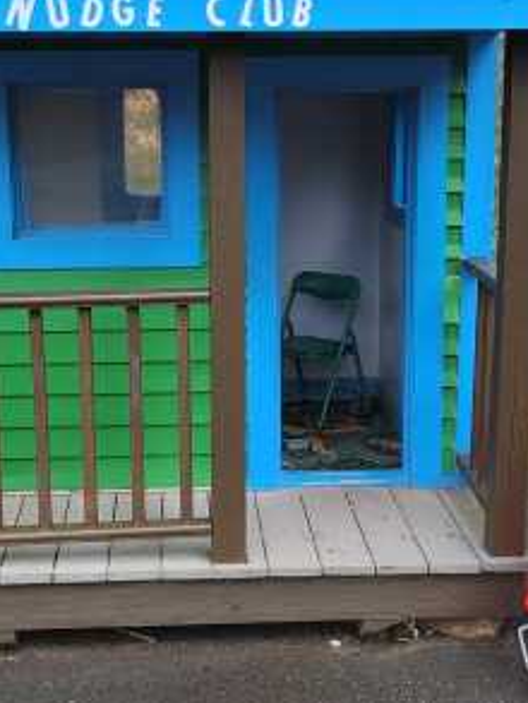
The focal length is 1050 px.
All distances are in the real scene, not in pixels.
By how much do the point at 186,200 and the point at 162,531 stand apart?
1308 mm

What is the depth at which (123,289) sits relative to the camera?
13.3 ft

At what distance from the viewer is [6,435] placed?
13.8ft

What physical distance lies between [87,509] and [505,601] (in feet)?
4.79

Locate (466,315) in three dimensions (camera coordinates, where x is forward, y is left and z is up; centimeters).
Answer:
(425, -81, 15)

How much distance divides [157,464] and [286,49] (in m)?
1.73

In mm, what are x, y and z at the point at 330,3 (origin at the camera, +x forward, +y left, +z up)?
(3092, -195, 1037)

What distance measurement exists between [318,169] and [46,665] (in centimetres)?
303

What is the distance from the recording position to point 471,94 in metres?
4.09

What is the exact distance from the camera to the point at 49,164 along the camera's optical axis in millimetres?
4091

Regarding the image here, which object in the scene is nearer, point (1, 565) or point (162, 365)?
point (1, 565)

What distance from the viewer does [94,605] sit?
3.56m

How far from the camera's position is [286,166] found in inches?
217

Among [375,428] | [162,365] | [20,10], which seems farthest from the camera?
[375,428]

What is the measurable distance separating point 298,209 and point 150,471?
1906 millimetres

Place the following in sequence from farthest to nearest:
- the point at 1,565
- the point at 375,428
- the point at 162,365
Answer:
the point at 375,428
the point at 162,365
the point at 1,565

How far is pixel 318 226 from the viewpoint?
560 cm

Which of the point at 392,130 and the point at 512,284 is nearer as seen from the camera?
the point at 512,284

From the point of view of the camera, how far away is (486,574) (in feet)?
11.9

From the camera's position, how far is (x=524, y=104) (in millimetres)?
3312

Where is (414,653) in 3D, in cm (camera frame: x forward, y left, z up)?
(361, -50, -102)

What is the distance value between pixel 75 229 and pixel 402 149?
143cm

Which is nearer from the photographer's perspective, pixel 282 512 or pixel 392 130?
pixel 282 512
